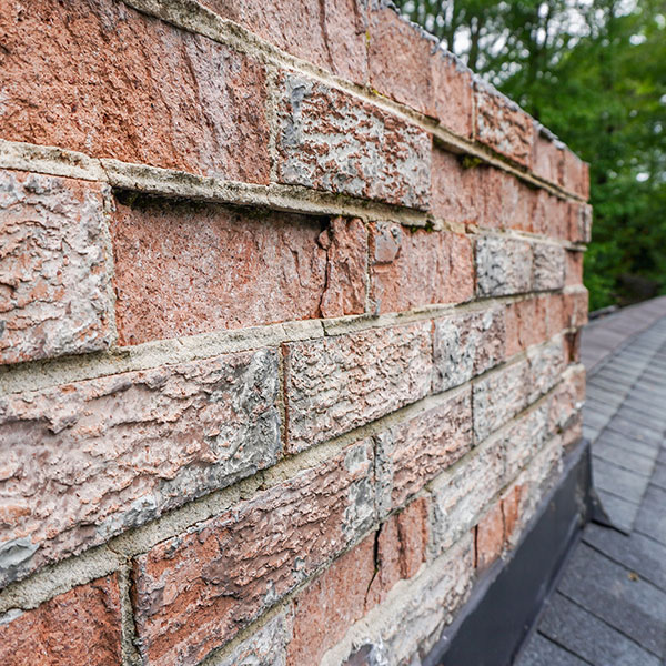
Measured from the camera, the closer of pixel 354,282 and the rough textured brick at 231,269 is the rough textured brick at 231,269.
Measured from the camera, the closer of pixel 14,128 and pixel 349,233 is pixel 14,128.
From the lens, pixel 90,532 is about 32 centimeters away.
Between the rough textured brick at 231,269 and pixel 354,282, the distance is 11 centimeters.
